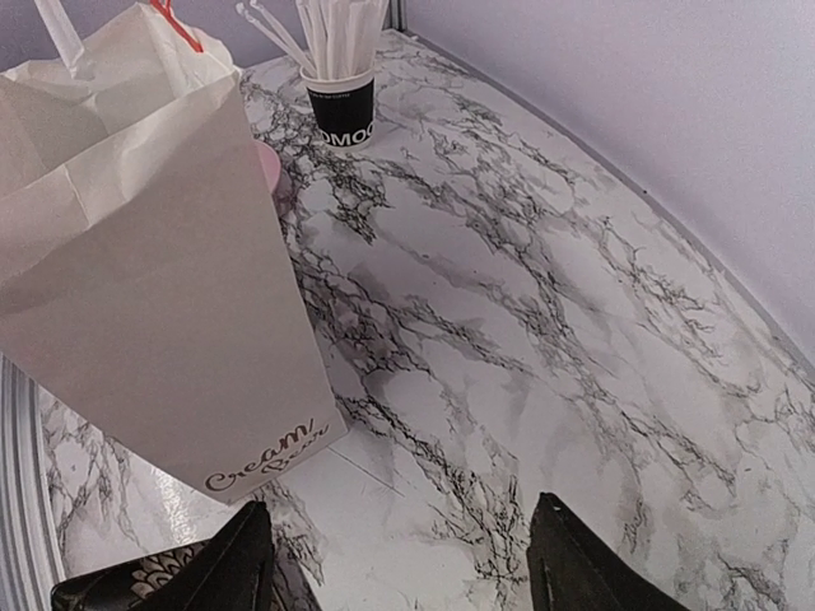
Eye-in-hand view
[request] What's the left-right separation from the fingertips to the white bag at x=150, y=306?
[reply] 0.086 m left.
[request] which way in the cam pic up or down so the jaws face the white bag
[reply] Up.
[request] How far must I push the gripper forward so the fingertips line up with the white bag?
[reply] About 0.060 m.
